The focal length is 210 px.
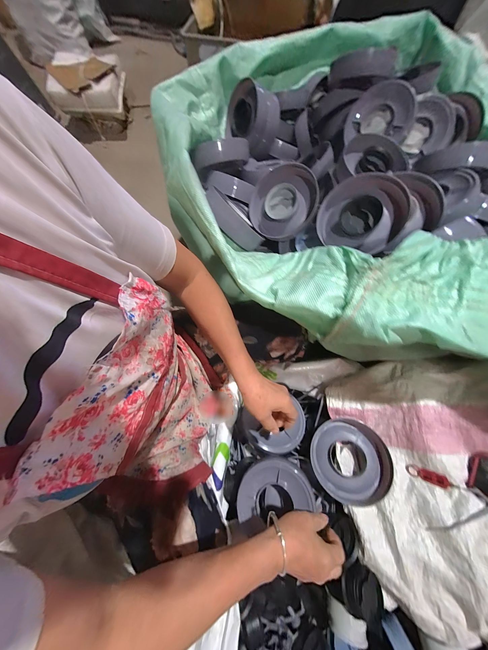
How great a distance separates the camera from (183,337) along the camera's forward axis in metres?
0.442

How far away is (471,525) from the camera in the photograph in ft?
1.171

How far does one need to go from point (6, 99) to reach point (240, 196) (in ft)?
1.513

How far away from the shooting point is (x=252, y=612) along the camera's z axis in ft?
1.347

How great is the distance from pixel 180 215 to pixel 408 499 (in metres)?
0.788

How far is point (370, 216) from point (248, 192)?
296 mm

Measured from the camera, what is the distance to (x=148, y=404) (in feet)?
0.931

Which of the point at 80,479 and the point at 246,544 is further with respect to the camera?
the point at 246,544

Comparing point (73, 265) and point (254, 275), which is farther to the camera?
point (254, 275)

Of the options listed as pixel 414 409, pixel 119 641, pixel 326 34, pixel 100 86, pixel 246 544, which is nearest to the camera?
pixel 119 641

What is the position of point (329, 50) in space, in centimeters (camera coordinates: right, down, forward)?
(25.4, -81.4, 61.2)

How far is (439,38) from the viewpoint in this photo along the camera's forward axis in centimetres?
53.1

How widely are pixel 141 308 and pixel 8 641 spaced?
0.257 m

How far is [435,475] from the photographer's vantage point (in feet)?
1.321

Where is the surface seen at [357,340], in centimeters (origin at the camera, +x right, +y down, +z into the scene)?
(18.4, 2.5, 33.5)

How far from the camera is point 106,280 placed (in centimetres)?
20.0

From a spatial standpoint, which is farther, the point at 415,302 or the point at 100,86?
the point at 100,86

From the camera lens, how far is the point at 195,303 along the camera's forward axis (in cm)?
33.8

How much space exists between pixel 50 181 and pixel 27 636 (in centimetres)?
33.2

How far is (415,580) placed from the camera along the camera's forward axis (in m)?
0.364

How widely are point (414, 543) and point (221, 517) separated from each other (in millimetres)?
362

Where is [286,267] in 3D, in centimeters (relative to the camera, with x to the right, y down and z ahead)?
(8.6, -11.9, 42.4)

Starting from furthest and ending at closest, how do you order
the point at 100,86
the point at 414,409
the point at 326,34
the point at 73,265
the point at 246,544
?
the point at 100,86 > the point at 326,34 > the point at 414,409 > the point at 246,544 > the point at 73,265
